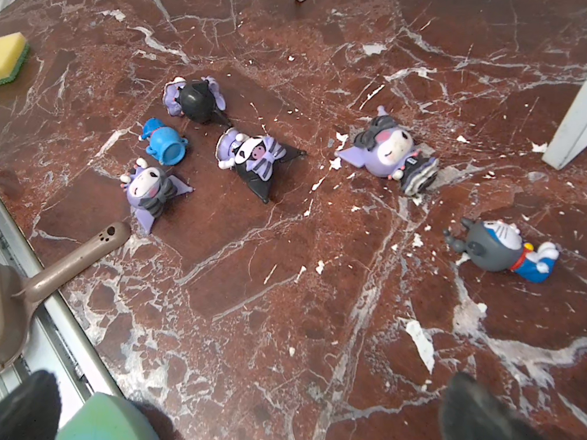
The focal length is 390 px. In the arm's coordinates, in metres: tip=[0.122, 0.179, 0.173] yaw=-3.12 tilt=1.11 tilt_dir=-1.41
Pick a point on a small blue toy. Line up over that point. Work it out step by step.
Small blue toy: pixel (167, 142)
Where the gripper would land: (321, 434)
Error right in the picture ≈ -0.105 m
Error up in the picture ≈ 0.201 m
Picture right, in the arm's axes = (cos(yaw), sin(yaw)) = (cos(-3.12), sin(-3.12)) = (-1.000, -0.022)
Picture up, in the arm's axes = (-sin(yaw), cos(yaw)) = (0.022, -1.000)
Move = error right * picture right + error up * picture up = -0.105 * (-1.000, -0.022) + 0.201 * (0.022, -1.000) = (0.109, -0.199) m
Goal = tip + move = (0.122, 0.179) + (0.109, -0.199) = (0.231, -0.020) m
Length of the move = sqrt(0.109^2 + (-0.199)^2) = 0.227 m
Lined up to begin with (within 0.02 m)? 0.227 >= 0.02, so no
